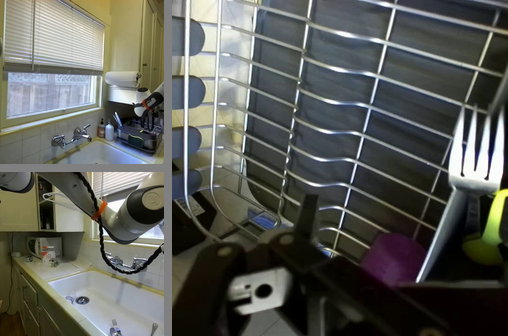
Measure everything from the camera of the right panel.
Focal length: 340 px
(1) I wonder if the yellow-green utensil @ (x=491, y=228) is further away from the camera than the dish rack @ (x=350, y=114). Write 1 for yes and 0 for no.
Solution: 0
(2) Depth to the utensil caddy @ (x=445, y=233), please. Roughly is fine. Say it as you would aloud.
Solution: twenty-three centimetres
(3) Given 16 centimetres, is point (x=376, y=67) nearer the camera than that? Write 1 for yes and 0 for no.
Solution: 0
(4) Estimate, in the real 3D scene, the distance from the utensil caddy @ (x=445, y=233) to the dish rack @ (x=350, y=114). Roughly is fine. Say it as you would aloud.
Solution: seventeen centimetres
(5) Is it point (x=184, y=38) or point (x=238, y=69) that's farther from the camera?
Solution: point (x=238, y=69)
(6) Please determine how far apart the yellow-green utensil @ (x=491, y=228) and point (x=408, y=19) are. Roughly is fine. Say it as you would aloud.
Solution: nineteen centimetres
